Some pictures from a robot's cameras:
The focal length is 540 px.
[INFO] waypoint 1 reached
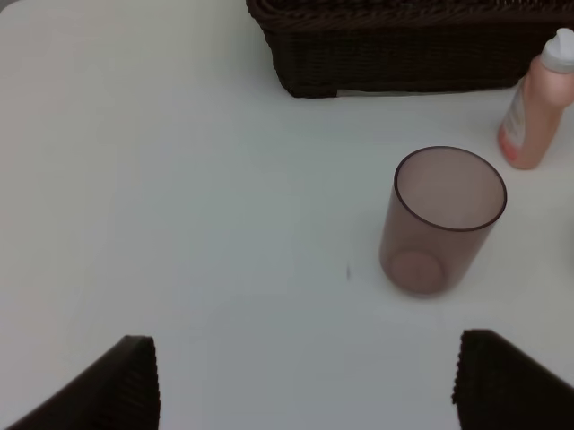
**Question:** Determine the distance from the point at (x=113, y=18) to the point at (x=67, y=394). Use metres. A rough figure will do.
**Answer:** 0.59

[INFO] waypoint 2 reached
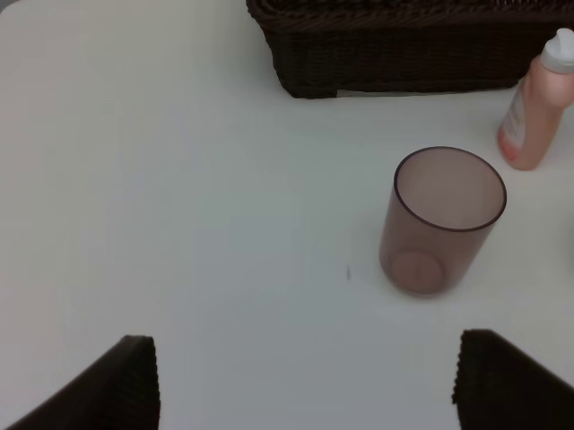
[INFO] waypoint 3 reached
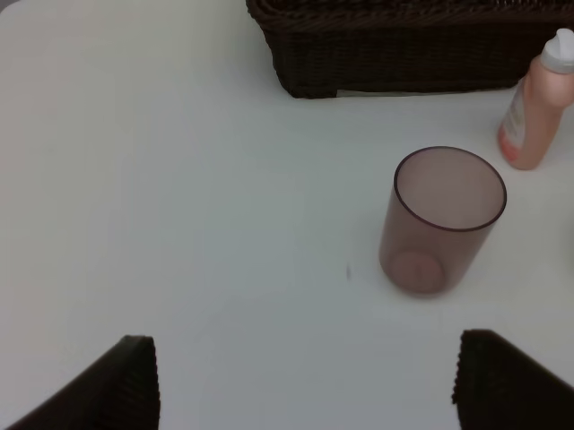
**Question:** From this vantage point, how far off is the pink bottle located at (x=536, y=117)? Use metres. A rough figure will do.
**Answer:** 0.43

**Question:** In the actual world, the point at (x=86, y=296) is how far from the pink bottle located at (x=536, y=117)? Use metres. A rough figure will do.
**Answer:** 0.37

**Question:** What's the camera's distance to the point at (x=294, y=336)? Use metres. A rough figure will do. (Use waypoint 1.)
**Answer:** 0.38

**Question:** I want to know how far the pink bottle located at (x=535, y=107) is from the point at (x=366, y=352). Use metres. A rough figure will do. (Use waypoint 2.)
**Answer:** 0.23

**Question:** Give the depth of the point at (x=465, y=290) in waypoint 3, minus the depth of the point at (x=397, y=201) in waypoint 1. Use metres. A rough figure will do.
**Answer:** 0.07

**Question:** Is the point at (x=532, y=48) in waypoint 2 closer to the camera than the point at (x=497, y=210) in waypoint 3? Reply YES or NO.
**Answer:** NO

